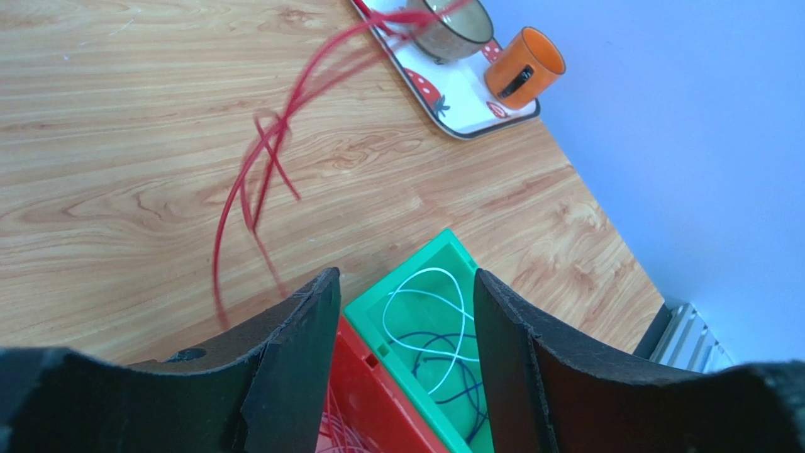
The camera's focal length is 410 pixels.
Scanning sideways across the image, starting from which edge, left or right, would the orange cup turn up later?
Left.

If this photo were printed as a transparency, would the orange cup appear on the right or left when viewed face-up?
Right.

